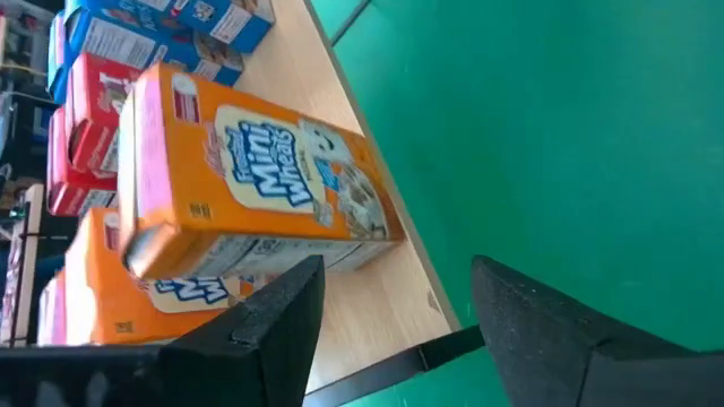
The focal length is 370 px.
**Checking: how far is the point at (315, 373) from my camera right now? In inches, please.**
9.2

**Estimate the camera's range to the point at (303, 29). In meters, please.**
0.283

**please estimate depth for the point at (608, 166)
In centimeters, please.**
26.7

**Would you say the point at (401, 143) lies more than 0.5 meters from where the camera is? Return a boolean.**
False

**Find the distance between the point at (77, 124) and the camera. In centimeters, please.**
21.5

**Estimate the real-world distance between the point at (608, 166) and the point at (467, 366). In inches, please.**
7.8

